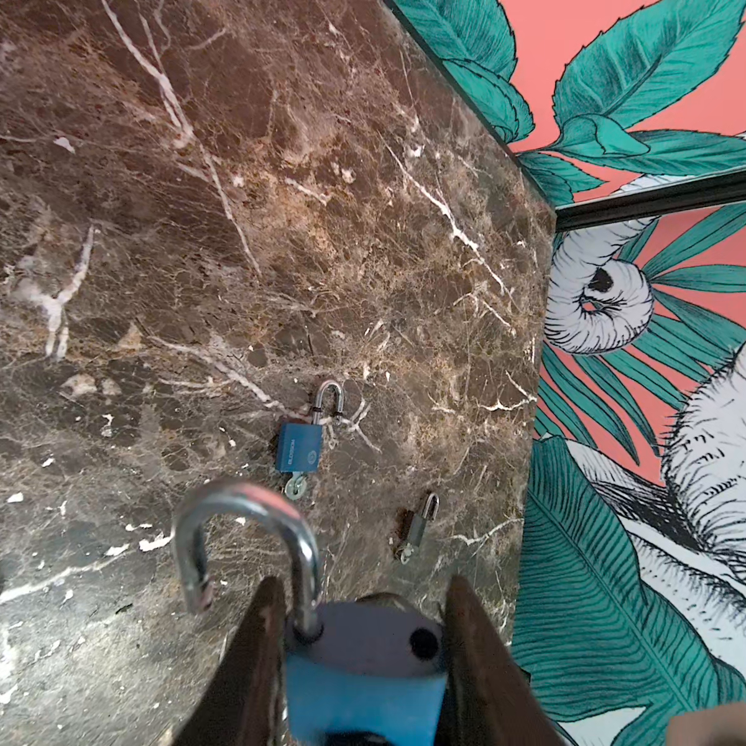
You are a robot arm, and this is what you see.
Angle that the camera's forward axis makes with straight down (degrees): 46
